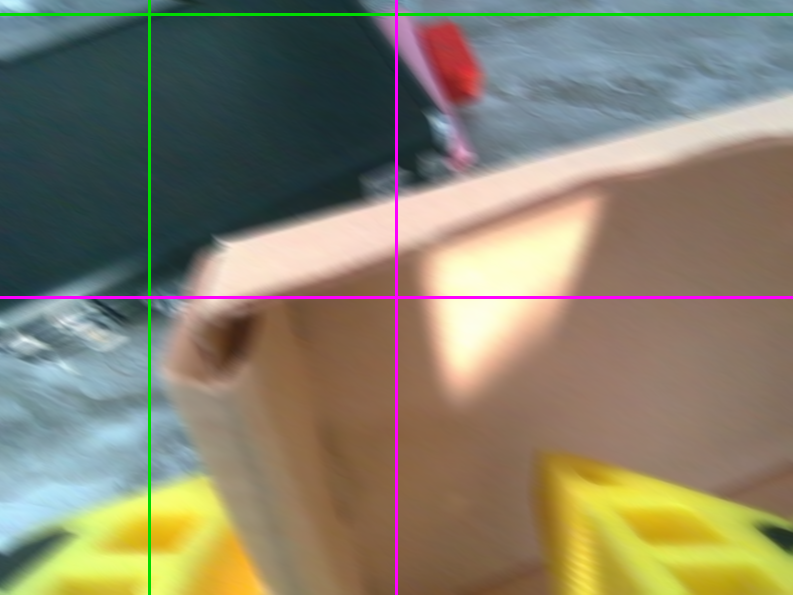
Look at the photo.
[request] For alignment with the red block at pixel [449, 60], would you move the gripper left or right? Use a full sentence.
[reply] From the hand's current position, the red block at pixel [449, 60] is to the right.
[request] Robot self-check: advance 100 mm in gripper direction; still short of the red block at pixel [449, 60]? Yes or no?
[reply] Yes
